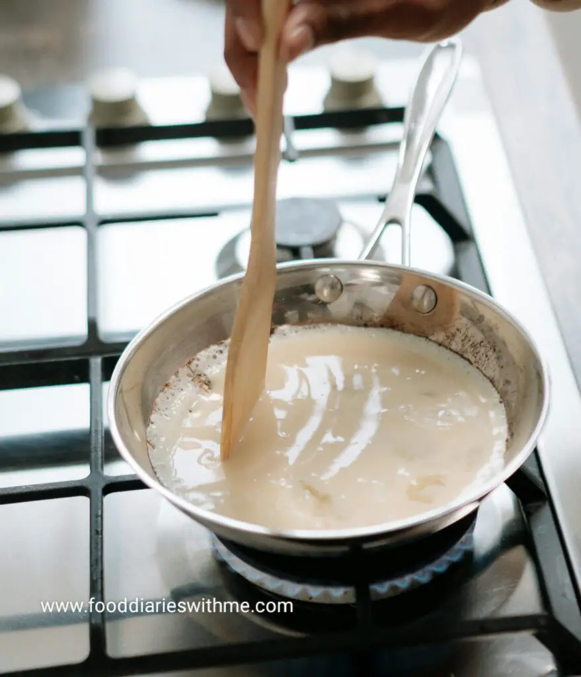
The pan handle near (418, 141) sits 792 mm from the camera.
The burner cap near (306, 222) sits 803 mm from the camera.
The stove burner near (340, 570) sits 626 mm from the camera.
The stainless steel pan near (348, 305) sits 759 mm from the camera.
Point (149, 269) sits 807 mm from the camera.
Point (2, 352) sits 740 mm from the camera.
